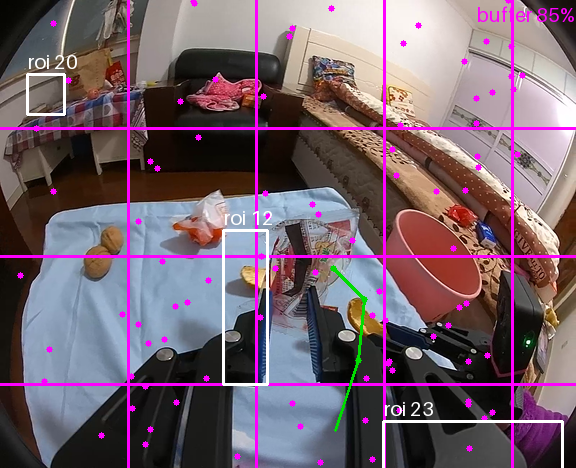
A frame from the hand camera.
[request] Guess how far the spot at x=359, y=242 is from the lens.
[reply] 13.2 inches
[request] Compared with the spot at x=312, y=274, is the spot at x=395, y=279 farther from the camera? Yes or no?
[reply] yes
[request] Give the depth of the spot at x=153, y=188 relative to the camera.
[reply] 41.6 inches
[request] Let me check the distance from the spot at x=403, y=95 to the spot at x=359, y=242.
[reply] 85.8 inches
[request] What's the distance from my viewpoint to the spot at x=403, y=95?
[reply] 64.5 inches
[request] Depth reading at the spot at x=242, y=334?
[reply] 3.1 inches
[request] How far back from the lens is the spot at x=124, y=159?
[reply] 41.4 inches
